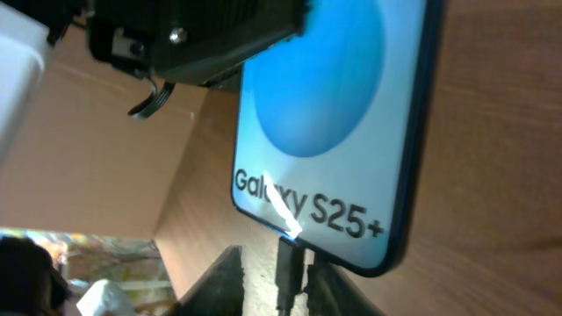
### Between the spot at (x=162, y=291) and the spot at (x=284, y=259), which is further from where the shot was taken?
The spot at (x=162, y=291).

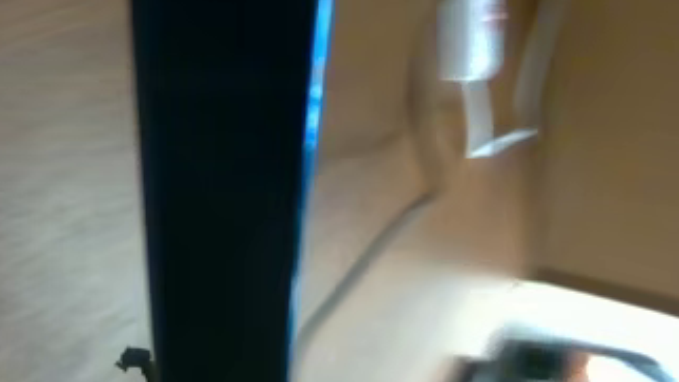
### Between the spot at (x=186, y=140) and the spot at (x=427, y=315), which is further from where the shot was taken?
The spot at (x=427, y=315).

